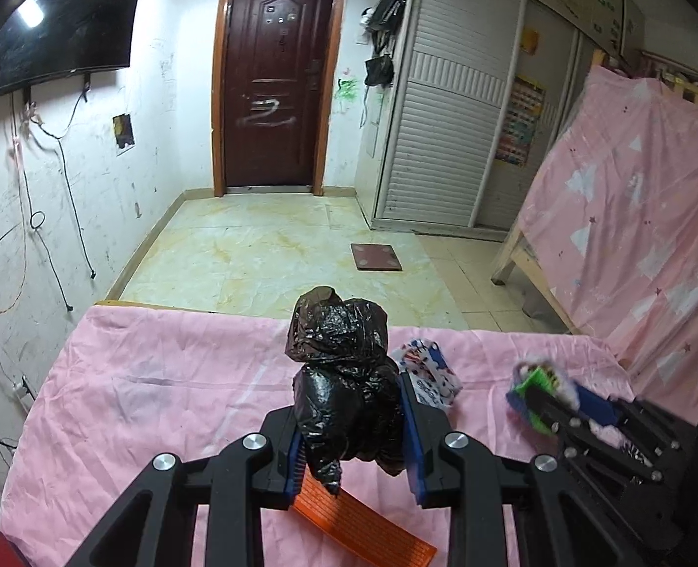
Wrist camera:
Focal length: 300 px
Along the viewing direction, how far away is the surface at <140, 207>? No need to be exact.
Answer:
About 1.48 metres.
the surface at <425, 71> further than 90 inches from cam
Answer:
No.
